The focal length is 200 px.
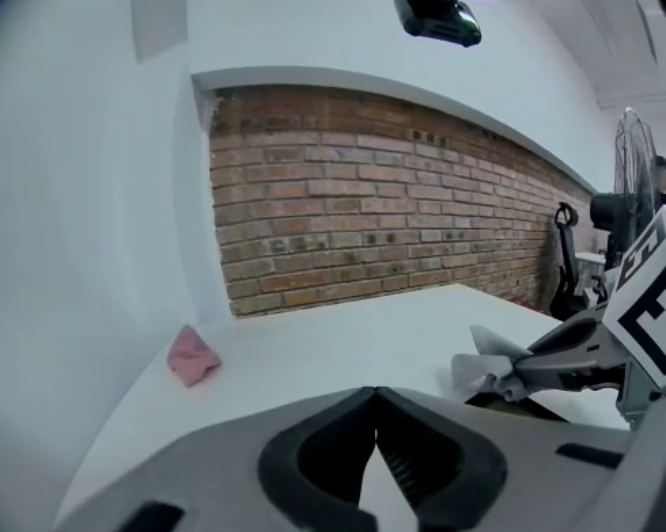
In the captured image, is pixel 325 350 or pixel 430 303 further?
pixel 430 303

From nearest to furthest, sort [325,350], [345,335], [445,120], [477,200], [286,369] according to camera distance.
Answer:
[286,369] < [325,350] < [345,335] < [445,120] < [477,200]

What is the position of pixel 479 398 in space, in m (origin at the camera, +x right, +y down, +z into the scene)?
(0.152, 0.141, 0.155)

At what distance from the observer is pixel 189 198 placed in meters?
0.493

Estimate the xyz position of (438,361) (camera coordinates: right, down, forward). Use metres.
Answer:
(0.147, 0.136, 0.245)

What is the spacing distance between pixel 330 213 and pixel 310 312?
357 millimetres

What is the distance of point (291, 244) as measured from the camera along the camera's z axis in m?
0.678

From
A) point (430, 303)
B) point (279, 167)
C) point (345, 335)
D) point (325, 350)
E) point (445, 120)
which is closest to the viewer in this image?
point (325, 350)

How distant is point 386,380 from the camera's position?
22.8 cm

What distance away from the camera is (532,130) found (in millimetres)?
662

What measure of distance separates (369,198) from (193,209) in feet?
1.777

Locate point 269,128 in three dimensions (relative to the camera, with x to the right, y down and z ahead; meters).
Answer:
(-0.215, -0.445, 0.611)

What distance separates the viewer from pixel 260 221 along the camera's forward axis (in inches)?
25.55

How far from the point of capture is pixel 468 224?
811 mm

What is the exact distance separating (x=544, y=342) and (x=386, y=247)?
0.632 metres

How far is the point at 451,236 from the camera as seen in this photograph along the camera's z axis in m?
0.800

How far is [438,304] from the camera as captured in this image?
44.3 cm

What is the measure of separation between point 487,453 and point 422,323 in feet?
1.181

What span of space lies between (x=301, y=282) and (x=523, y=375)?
0.643 metres

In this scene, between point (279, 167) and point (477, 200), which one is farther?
point (477, 200)

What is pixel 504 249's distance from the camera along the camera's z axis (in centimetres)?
88.6

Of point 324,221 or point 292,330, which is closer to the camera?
point 292,330

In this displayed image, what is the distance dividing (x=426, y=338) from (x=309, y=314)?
0.273 metres
